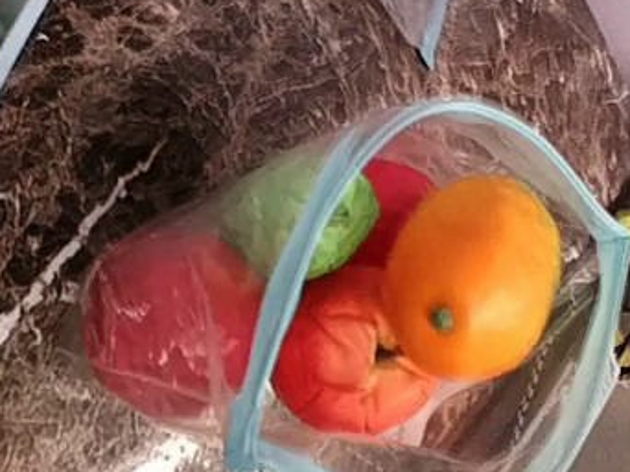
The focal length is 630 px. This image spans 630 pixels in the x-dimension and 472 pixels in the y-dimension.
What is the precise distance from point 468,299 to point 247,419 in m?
0.07

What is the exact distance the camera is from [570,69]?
22.77 inches

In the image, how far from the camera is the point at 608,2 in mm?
691

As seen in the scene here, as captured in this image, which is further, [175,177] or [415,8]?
[415,8]

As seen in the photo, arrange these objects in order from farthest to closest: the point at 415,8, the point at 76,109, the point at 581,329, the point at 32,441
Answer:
1. the point at 415,8
2. the point at 76,109
3. the point at 32,441
4. the point at 581,329

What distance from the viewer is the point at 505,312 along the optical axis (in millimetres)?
159

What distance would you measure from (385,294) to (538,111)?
40.8cm

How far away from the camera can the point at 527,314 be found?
163 mm

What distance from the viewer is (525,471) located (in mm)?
163

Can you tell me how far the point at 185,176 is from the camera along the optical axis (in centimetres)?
30.4

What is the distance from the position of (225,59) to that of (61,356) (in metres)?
0.18

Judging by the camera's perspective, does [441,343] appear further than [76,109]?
No

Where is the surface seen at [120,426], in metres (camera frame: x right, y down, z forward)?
(-0.085, 0.085, 0.262)

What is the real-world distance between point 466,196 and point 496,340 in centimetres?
4.0

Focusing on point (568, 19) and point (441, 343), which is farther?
point (568, 19)

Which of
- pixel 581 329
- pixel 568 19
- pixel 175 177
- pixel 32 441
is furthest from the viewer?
pixel 568 19

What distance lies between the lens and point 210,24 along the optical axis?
328 mm

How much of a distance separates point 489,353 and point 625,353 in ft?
1.57

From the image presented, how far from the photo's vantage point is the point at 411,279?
0.17 m

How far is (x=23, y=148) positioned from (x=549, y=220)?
0.702 ft

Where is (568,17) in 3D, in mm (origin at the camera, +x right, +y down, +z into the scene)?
(270, -226, 604)

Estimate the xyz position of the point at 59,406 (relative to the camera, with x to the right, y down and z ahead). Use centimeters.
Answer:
(-10.8, 7.3, 24.8)

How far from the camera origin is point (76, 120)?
0.27 m
